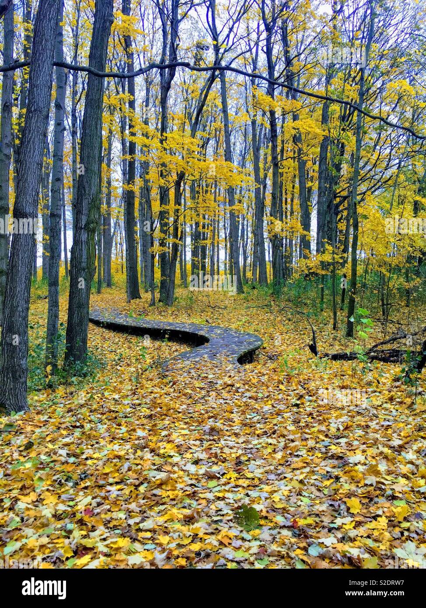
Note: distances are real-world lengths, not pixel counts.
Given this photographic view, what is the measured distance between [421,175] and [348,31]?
7591mm

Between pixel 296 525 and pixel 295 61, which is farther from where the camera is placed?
pixel 295 61

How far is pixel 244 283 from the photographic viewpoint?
2300cm

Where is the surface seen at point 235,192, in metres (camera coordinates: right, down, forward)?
(1.92, -9.33, 29.00)

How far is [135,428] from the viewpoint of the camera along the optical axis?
4555mm

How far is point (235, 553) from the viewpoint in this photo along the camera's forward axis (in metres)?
2.36

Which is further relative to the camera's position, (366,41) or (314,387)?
(366,41)

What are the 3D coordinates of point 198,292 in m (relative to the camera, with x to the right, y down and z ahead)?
(-0.83, -0.65, 20.27)

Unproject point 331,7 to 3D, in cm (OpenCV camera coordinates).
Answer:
(387, -967, 1128)

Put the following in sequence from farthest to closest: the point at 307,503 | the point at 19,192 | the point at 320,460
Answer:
the point at 19,192
the point at 320,460
the point at 307,503

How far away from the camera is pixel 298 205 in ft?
82.6

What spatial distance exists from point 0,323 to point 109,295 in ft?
41.8

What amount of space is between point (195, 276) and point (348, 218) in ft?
39.0

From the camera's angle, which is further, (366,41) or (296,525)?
(366,41)

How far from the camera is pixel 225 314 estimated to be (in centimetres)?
1427

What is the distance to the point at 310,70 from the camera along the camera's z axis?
558 inches

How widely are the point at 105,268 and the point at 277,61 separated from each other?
16.8 meters

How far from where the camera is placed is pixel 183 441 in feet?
13.7

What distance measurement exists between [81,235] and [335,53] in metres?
10.1

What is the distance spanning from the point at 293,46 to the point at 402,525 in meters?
16.8

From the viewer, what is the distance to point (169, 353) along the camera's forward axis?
9406 millimetres

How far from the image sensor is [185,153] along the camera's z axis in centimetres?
1263

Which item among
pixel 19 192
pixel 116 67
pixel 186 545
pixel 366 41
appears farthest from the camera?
pixel 116 67
